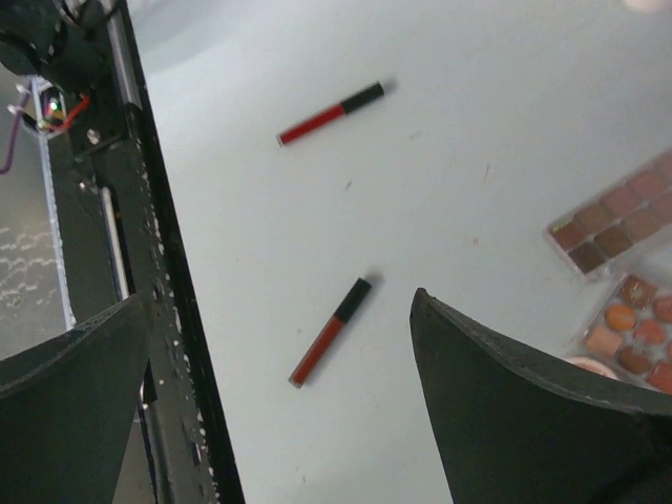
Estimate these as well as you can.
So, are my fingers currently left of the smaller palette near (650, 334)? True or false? True.
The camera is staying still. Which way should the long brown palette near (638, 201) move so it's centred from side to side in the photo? left
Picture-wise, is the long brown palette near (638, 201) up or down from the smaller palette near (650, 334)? up
